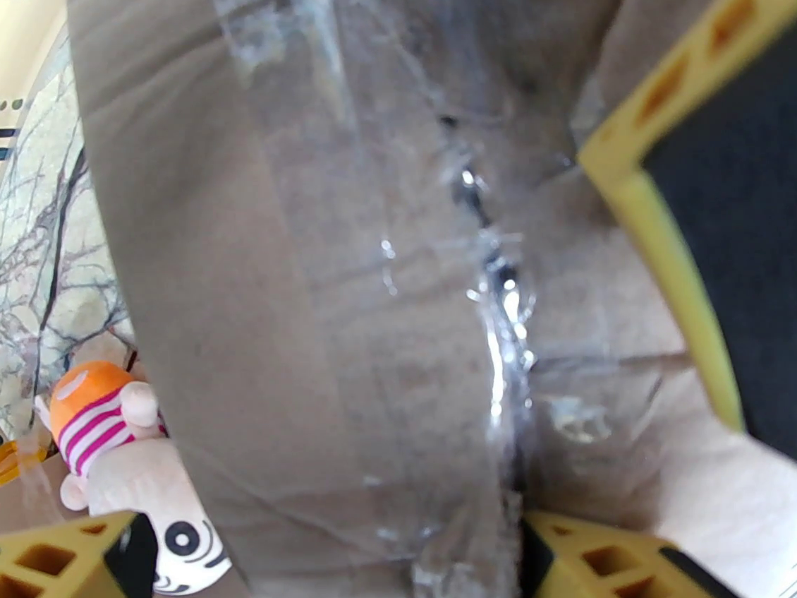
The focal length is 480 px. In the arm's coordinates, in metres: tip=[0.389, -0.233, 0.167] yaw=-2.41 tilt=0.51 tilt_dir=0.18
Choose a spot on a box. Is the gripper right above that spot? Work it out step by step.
Box: at (272, 278)
Spot straight below the gripper: (304, 525)
Error right in the picture ~ -0.003 m
Error up in the picture ~ 0.052 m
Picture right, in the arm's axes = (cos(yaw), sin(yaw)) = (cos(-2.41), sin(-2.41)) = (-0.744, -0.668)
Picture up, in the arm's axes = (-sin(yaw), cos(yaw)) = (0.668, -0.744)
Move = error right * picture right + error up * picture up = -0.003 * (-0.744, -0.668) + 0.052 * (0.668, -0.744) = (0.037, -0.037) m
New position = tip + move = (0.389, -0.233) + (0.037, -0.037) = (0.426, -0.270) m
Length of the move = sqrt(0.037**2 + (-0.037)**2) = 0.052 m
Lined up (within 0.02 m)? 0.052 >= 0.02, so no
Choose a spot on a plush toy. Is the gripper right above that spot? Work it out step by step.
Plush toy: at (117, 455)
Spot straight below the gripper: (304, 525)
Error right in the picture ~ -0.171 m
Error up in the picture ~ -0.078 m, after correcting for the viewing angle (in raw pixels, the point is above the landing spot)
Picture right, in the arm's axes = (cos(yaw), sin(yaw)) = (cos(-2.41), sin(-2.41)) = (-0.744, -0.668)
Picture up, in the arm's axes = (-sin(yaw), cos(yaw)) = (0.668, -0.744)
Move = error right * picture right + error up * picture up = -0.171 * (-0.744, -0.668) + (-0.078) * (0.668, -0.744) = (0.075, 0.172) m
New position = tip + move = (0.389, -0.233) + (0.075, 0.172) = (0.464, -0.061) m
Length of the move = sqrt(0.075**2 + 0.172**2) = 0.188 m
Lined up (within 0.02 m)? 0.188 >= 0.02, so no
